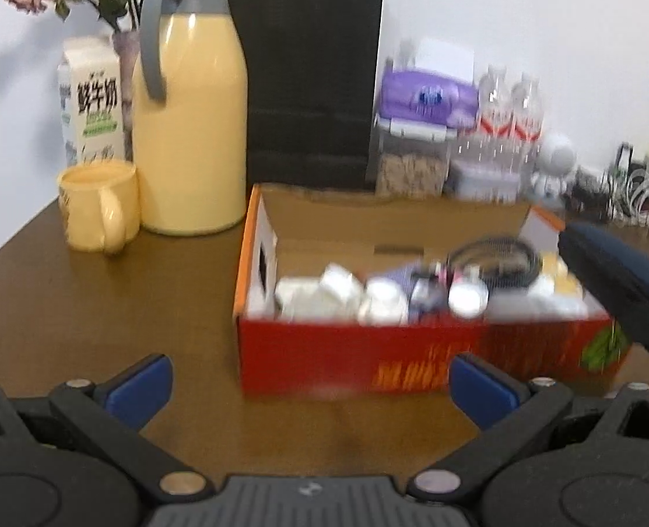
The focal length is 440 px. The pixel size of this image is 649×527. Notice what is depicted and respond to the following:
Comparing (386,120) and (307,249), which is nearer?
(307,249)

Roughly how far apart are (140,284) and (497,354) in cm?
31.9

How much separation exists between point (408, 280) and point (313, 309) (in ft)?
0.47

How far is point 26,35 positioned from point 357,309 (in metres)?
0.74

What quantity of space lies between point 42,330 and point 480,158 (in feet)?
2.20

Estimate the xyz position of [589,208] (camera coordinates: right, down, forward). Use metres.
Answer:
(0.499, -0.098, 0.708)

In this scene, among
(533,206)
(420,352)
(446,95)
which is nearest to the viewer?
(420,352)

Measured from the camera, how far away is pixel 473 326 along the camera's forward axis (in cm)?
26.4

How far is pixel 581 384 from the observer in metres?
0.31

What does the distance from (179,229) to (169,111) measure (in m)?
0.14

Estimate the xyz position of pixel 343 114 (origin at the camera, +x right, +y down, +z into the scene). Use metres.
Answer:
(0.027, -0.206, 0.581)

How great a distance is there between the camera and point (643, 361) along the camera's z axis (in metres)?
0.34

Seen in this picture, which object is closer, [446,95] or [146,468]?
[146,468]

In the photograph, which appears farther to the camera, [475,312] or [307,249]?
[307,249]

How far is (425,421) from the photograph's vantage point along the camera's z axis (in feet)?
0.91

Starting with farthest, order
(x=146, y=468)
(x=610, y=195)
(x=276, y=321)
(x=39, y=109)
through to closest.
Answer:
1. (x=610, y=195)
2. (x=39, y=109)
3. (x=276, y=321)
4. (x=146, y=468)

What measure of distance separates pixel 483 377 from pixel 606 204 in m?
0.78

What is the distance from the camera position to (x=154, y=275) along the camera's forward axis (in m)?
0.41

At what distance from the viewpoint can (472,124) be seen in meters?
0.56

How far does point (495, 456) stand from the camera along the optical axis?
0.07 meters

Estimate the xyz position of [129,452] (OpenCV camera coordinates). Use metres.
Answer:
(-0.034, 0.033, 0.066)

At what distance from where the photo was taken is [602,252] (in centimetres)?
18.0

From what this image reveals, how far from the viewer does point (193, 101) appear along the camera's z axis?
42.4 cm
